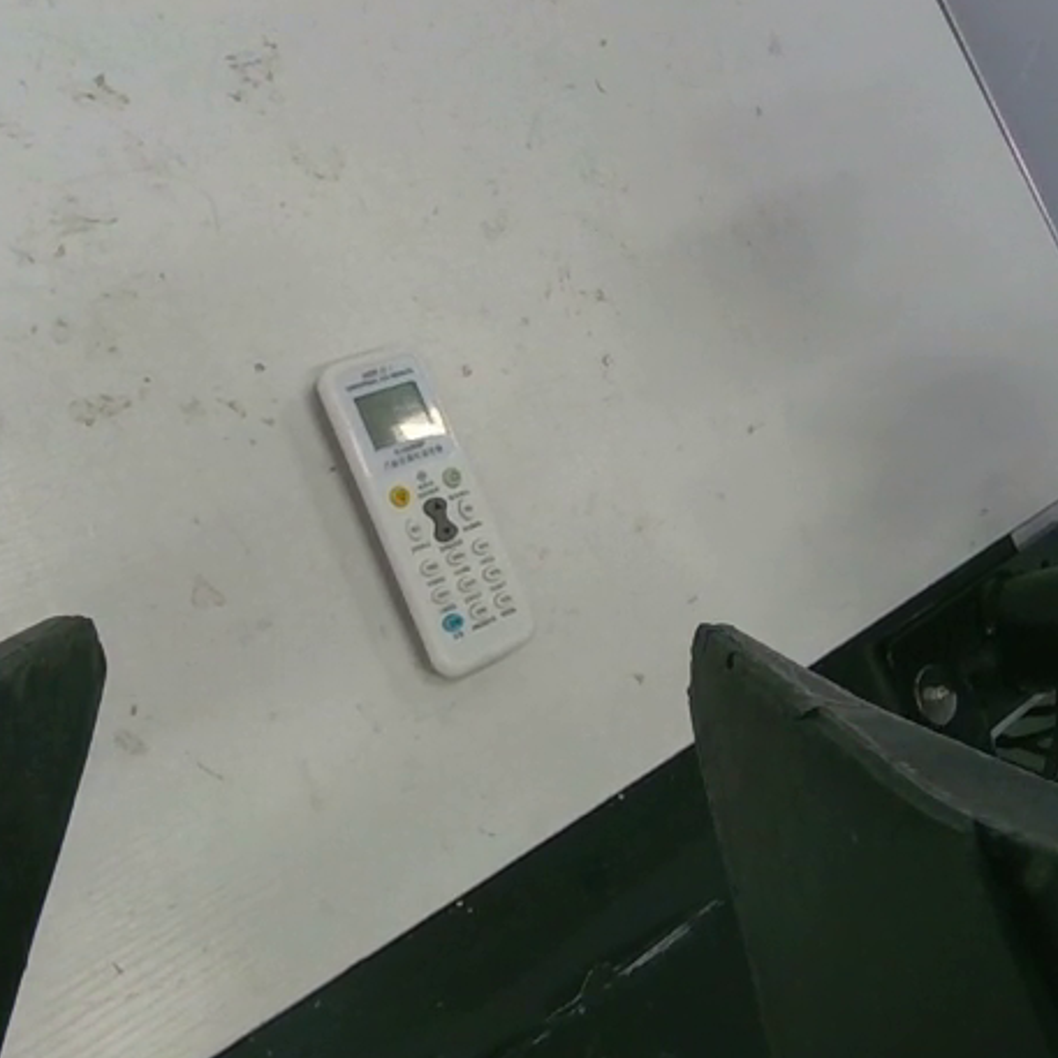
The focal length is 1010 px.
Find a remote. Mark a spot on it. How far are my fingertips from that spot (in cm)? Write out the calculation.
Where the fingertips would meet: at (392, 640), depth ~ 14.9 cm
Remote: at (415, 480), depth ~ 39.7 cm
Ahead = object depth - fingertip depth = 39.7 - 14.9 = 24.8 cm
Right of the fingertips ~ 0.0 cm
Down from the fingertips ~ -3.5 cm
Straight-line distance = sqrt(ahead**2 + right**2 + down**2) = sqrt(24.8**2 + 0.0**2 + (-3.5)**2) = 25.0 cm
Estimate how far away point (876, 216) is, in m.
0.594
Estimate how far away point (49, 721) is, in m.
0.129
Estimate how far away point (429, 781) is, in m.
0.395
